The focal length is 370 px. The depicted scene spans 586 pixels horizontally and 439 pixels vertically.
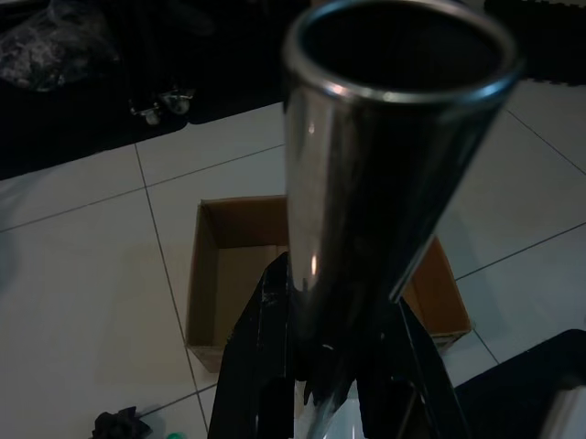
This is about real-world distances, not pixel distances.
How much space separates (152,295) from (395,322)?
72.6 centimetres

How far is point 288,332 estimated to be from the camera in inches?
2.64

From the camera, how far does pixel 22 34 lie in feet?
3.52

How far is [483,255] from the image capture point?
2.495ft

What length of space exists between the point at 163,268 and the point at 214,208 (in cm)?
20.9

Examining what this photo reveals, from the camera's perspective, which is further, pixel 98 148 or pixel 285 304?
pixel 98 148

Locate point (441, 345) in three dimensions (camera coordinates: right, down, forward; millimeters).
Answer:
(231, 199, 562)

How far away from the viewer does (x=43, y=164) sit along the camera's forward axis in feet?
3.05

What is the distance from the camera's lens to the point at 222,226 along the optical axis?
2.274 ft

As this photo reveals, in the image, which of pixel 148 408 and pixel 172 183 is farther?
pixel 172 183

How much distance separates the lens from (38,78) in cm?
107.8

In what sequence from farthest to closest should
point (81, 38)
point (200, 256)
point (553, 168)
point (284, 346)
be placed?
point (81, 38) → point (553, 168) → point (200, 256) → point (284, 346)

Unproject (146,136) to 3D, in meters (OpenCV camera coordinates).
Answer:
(-0.402, -0.224, 0.988)

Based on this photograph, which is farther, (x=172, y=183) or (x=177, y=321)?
(x=172, y=183)

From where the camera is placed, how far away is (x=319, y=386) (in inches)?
3.06

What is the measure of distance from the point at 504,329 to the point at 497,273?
0.12 metres

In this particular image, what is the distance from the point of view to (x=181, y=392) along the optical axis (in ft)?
2.03

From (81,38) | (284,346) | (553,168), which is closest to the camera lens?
(284,346)

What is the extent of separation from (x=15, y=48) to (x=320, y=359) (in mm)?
1400

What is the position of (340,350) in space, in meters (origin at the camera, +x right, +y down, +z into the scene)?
(0.008, 0.024, 0.065)

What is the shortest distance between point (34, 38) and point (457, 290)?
1.32 m

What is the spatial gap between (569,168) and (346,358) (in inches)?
41.75

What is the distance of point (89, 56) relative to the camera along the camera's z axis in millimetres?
1127
